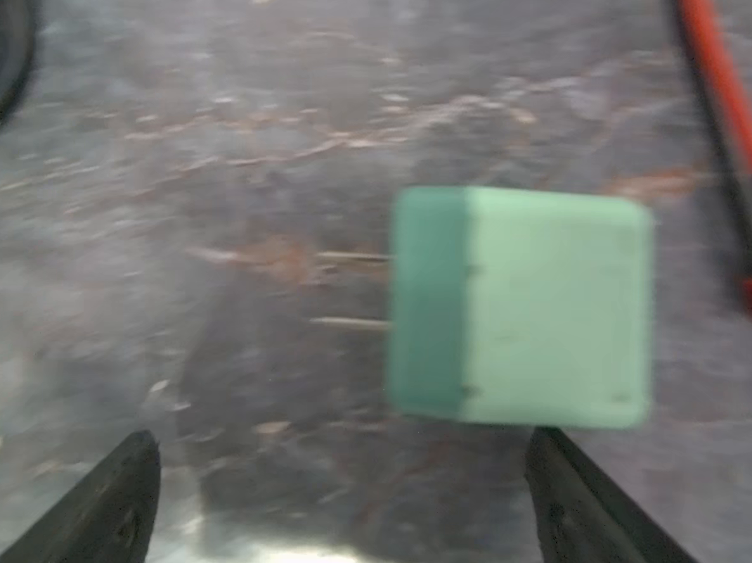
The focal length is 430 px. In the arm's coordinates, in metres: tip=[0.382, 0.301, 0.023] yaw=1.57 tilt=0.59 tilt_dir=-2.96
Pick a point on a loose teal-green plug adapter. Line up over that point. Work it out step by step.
Loose teal-green plug adapter: pixel (520, 309)
Going straight down, the gripper lands at: (344, 448)
Offset right in the image: about 0.036 m
Offset up in the image: about 0.034 m
Image right, in the arm's axes = (cos(yaw), sin(yaw)) = (cos(1.57), sin(1.57)) = (0.001, 1.000)
Image up, in the arm's axes = (-sin(yaw), cos(yaw)) = (-1.000, 0.001)
Move = offset right * image right + offset up * image up = 0.036 * (0.001, 1.000) + 0.034 * (-1.000, 0.001) = (-0.034, 0.036) m
Goal = tip + move = (0.382, 0.301) + (-0.034, 0.036) = (0.348, 0.337) m
Length of the move = sqrt((-0.034)^2 + 0.036^2) = 0.050 m
Lined up to begin with (within 0.02 m)? 0.050 >= 0.02, so no
